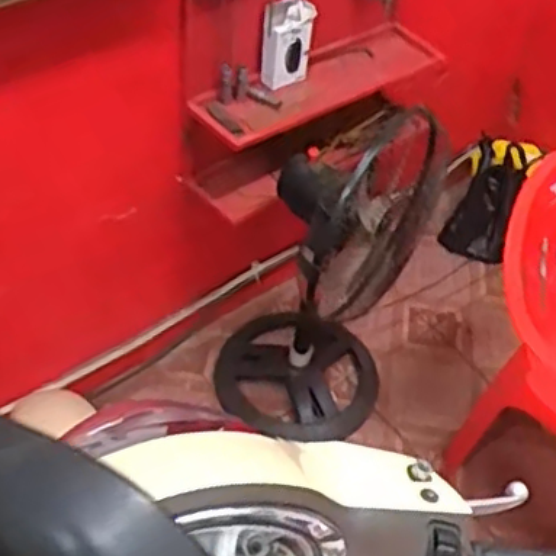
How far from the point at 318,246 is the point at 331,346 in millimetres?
648

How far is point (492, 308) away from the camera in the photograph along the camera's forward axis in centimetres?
219.6

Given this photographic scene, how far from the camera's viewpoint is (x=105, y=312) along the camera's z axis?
1865mm

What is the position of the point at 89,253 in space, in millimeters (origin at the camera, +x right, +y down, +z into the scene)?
(-393, -52, 1744)

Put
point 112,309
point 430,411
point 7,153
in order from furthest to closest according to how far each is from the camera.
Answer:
point 430,411 → point 112,309 → point 7,153

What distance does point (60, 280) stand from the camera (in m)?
1.737

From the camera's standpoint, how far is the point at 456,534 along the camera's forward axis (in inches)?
22.65

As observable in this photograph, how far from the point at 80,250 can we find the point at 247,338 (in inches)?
19.55

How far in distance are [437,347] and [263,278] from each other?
0.469 m

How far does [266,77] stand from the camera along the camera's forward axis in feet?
5.177

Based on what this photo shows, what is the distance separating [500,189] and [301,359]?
2.419 feet

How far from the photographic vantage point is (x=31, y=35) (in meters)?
1.272

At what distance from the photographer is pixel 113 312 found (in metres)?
1.874

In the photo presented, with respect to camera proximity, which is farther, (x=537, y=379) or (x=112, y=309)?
(x=112, y=309)

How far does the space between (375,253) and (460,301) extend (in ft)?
2.198

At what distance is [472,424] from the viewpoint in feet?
5.525

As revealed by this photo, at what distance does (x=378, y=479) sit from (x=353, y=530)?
0.174 feet

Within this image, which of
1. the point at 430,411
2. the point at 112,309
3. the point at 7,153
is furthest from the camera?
the point at 430,411

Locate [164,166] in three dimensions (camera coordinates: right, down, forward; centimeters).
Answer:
(-22.6, -22.4, 166.6)

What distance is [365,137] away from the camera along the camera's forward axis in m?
1.724

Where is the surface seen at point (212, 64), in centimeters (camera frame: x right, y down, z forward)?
(-11.8, -38.6, 150.6)
